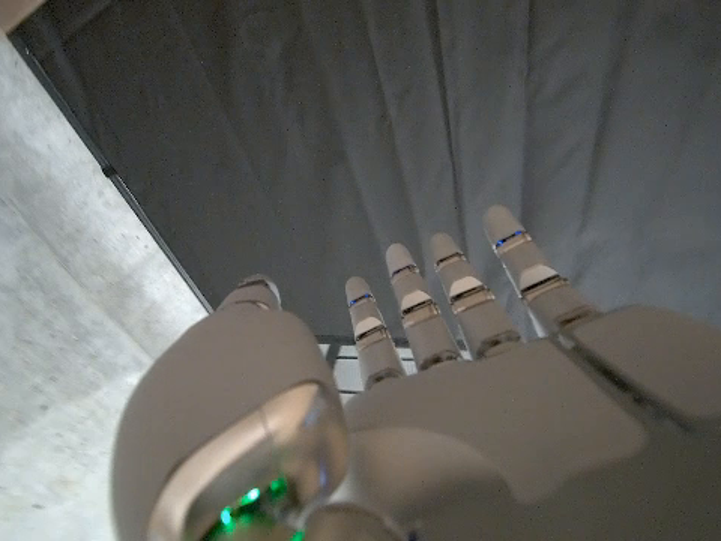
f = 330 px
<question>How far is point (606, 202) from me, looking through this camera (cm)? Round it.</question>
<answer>53cm</answer>
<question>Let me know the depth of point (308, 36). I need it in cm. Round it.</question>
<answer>50cm</answer>
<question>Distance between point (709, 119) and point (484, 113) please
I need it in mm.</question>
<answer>266mm</answer>
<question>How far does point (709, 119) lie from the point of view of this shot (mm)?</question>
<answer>446mm</answer>
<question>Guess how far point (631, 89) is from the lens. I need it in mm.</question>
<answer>447mm</answer>
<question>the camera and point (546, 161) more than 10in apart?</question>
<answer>Yes</answer>
